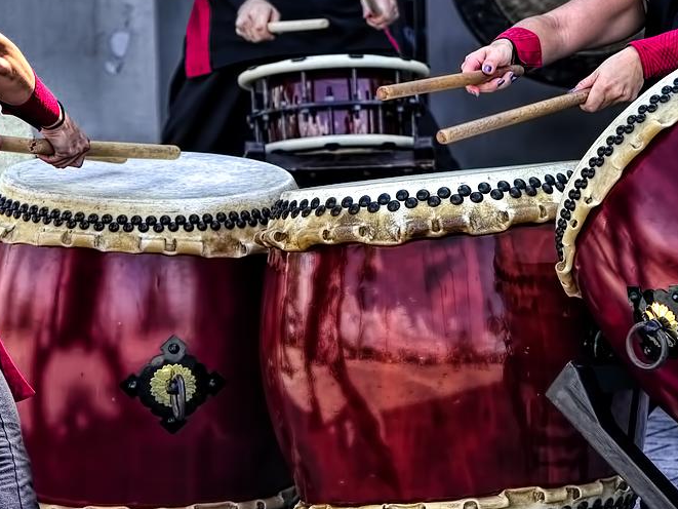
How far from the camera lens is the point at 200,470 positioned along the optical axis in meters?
5.05

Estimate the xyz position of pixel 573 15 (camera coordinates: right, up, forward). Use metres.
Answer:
(0.44, 0.45, 5.32)

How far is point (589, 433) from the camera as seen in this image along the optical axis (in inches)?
165

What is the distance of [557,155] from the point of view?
10.6 meters

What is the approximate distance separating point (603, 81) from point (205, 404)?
3.38ft

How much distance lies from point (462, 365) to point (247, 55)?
324cm

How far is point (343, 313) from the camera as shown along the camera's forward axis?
4458 mm

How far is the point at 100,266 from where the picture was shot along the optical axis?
4.93m

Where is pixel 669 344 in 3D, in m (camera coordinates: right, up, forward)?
(0.45, -0.12, 3.85)

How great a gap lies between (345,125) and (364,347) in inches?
90.0

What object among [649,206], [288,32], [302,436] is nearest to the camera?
[649,206]

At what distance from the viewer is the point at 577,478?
452cm

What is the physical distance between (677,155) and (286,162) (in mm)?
2895

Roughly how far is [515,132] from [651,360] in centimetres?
693

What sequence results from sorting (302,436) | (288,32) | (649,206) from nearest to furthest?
(649,206) < (302,436) < (288,32)

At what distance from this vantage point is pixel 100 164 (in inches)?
218

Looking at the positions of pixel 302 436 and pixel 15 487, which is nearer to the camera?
pixel 15 487

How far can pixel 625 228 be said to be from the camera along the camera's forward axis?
3.95 metres

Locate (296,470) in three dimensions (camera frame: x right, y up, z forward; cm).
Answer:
(-7, -36, 472)

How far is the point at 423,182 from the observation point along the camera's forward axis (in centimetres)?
449

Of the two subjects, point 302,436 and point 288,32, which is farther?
point 288,32

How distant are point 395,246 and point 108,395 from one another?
77 cm

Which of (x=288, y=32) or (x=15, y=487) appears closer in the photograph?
(x=15, y=487)
